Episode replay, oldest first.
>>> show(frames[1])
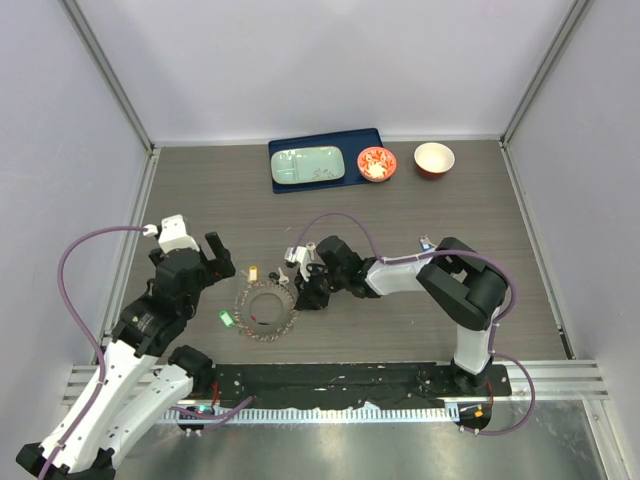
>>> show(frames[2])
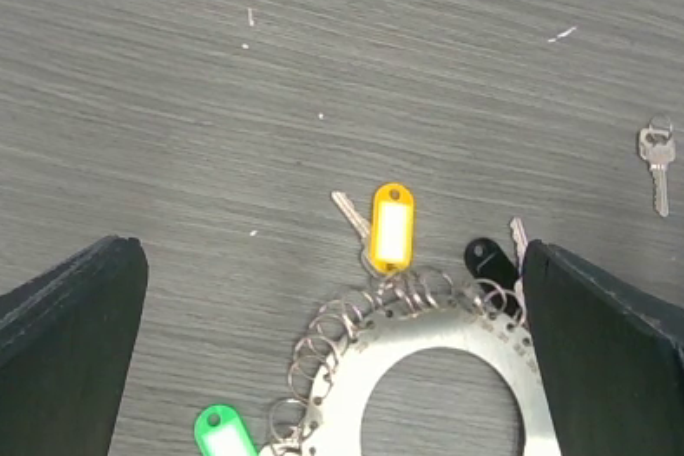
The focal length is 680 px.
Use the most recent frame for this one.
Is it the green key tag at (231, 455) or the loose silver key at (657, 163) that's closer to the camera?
The green key tag.
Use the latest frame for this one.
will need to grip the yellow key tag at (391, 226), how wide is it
Approx. 24 millimetres.
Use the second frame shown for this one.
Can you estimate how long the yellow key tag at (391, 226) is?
Approx. 48 millimetres.
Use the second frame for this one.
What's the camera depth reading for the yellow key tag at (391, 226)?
Approx. 353 millimetres.
